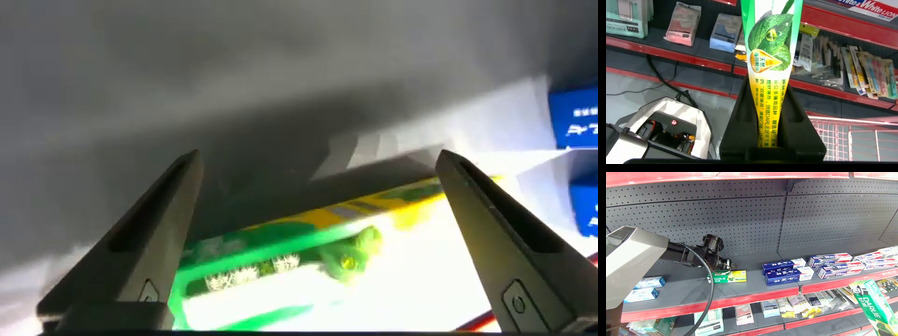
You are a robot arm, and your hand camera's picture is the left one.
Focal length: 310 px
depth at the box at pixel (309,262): 12.2 cm.
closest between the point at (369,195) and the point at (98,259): The point at (98,259).
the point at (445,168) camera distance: 12.0 cm.
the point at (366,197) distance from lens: 17.1 cm.
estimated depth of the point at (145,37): 14.7 cm.
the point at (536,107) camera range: 19.6 cm.
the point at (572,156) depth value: 20.5 cm.
